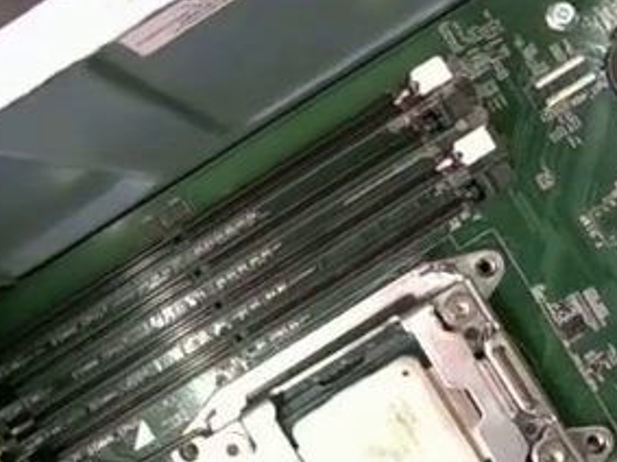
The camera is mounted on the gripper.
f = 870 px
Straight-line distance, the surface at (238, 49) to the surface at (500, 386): 4.6 inches.
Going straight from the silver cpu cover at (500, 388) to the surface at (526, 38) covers 3.7 inches.
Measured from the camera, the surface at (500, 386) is 8.7 inches away.
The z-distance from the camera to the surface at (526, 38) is 8.9 inches.
